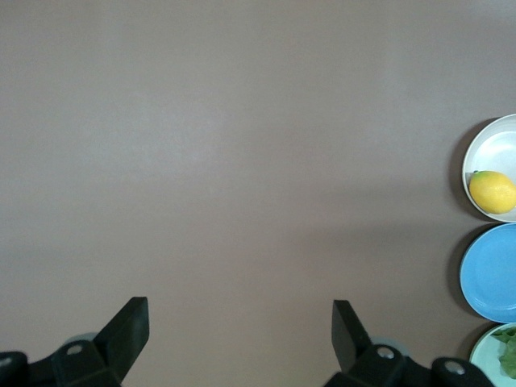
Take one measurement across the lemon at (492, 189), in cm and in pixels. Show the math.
Real span ≈ 7.6 cm
Opposite edges: (492, 171), (492, 213)
Apparent span = 213 - 171 = 42 px
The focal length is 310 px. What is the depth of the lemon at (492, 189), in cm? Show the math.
Depth = focal length · real span / apparent span = 310 · 7.6 / 42 = 56.1 cm
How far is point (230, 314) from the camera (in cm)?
62.7
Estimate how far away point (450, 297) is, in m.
0.62
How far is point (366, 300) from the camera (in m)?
0.62
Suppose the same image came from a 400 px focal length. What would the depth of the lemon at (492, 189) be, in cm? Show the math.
Depth = focal length · real span / apparent span = 400 · 7.6 / 42 = 72.4 cm
